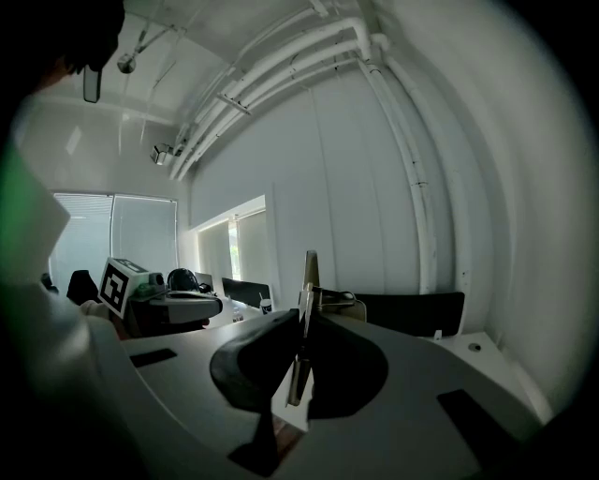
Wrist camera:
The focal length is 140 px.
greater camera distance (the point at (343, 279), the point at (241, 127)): The point at (241, 127)
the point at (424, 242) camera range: 0.543 metres
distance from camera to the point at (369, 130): 0.735 metres
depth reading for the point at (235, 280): 1.277 metres
